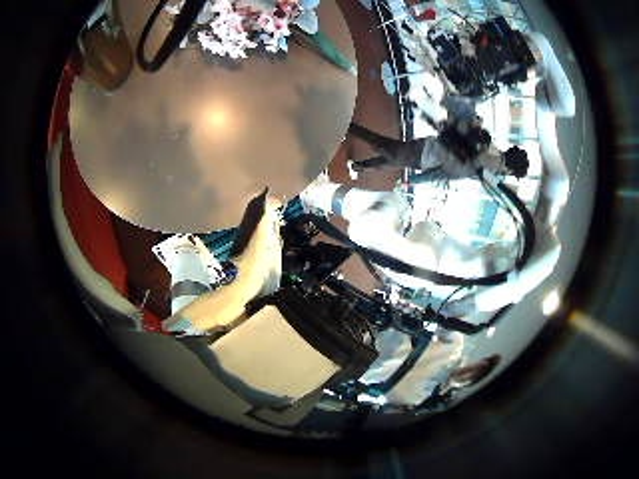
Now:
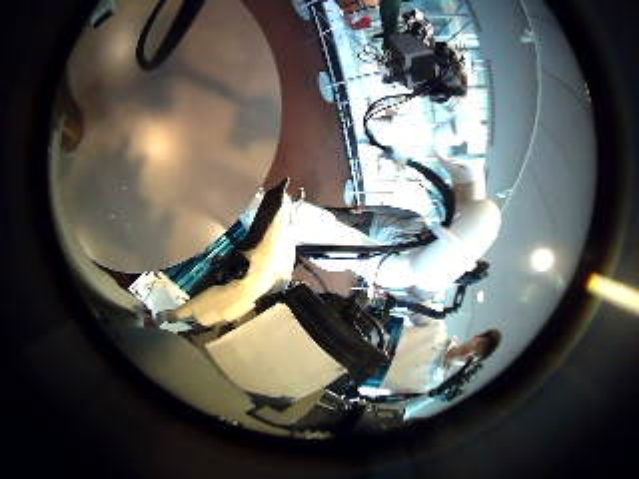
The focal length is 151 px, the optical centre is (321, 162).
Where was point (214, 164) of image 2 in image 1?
[285, 129]
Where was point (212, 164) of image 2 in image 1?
[283, 128]
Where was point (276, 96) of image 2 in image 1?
[352, 71]
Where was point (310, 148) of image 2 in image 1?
hidden
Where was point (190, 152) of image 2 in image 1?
[261, 111]
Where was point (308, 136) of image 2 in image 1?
[367, 126]
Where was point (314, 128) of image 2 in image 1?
[373, 119]
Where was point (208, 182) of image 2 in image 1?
[276, 147]
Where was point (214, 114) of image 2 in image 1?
[291, 76]
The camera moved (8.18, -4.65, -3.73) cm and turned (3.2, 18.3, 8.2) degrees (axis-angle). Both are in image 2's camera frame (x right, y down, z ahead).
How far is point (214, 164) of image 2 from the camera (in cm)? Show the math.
Match in image 1: (285, 129)
Lens distortion: too large to triangulate
Depth by eye ≈ 35.1 cm
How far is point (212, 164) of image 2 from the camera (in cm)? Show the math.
Match in image 1: (283, 128)
Lens distortion: too large to triangulate
Depth by eye ≈ 34.5 cm
